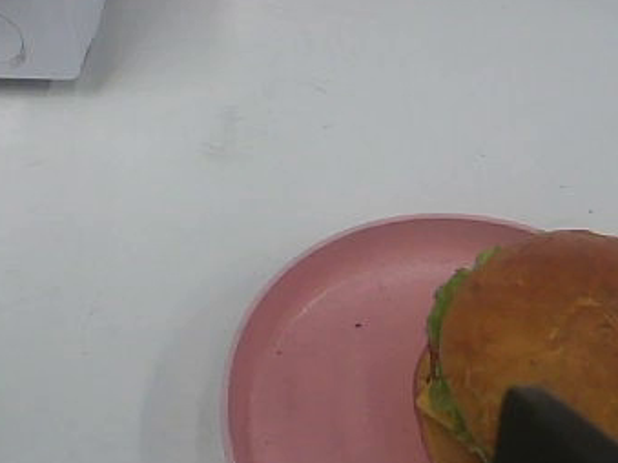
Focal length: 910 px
If we cropped this photo down to only its left half, would the burger still be in it?
Answer:
no
To get closer to the burger, which way should the gripper slide sideways in the camera's view, left or right?
Answer:
right
